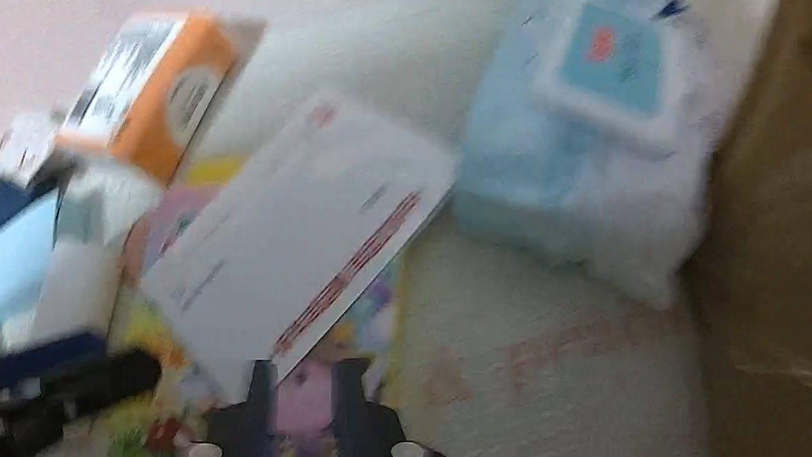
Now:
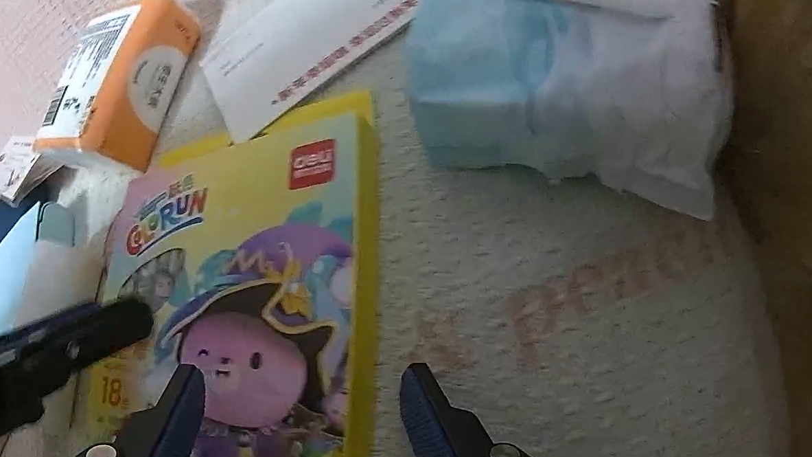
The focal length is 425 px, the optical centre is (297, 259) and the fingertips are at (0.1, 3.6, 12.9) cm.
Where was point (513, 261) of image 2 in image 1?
[515, 318]
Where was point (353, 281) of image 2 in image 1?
[391, 323]
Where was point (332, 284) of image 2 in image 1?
[373, 323]
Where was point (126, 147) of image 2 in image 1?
[155, 159]
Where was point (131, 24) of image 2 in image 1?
[173, 39]
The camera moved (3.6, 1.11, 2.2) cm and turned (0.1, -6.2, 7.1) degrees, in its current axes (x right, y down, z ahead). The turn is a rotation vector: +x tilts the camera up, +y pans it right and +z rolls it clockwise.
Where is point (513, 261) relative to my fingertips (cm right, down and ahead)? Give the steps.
Match in image 1: (515, 318)
Lens distortion: too large to triangulate
Estimated depth ≈ 11.1 cm
Right of the camera ≈ 6.2 cm
Down from the camera ≈ 0.1 cm
Offset = (right, down, depth) - fingertips = (6.2, 0.1, 11.1) - (0.1, 3.6, 12.9) = (6.1, -3.5, -1.8) cm
Would the fingertips close on that exact spot? no
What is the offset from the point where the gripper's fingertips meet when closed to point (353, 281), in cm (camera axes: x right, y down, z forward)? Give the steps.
Match in image 1: (391, 323)
Lens distortion: small
Corrected for the turn = (391, 323) rotated by (-0.1, 6.2, -7.1) degrees = (448, 310)
Disparity in x = 448 - 353 = 95 px
Pixels from centre = 448 - 297 = 151 px
Depth = (focal length · move right - pixels from centre · move ahead) / disparity = (425 · 3.6 - 151 · 2.2) / 95 = (1530 - 332.2) / 95 = 1197.8 / 95 = 12.6 cm
Right of the camera = (x - centre x) · depth / focal length = (353 - 297) · 12.6 / 425 = 1.7 cm
Down from the camera = (y - centre y) · depth / focal length = (281 - 259) · 12.6 / 425 = 0.7 cm
Offset = (right, down, depth) - fingertips = (1.7, 0.7, 12.6) - (0.1, 3.6, 12.9) = (1.6, -2.9, -0.3) cm
Would the fingertips close on that exact spot? no
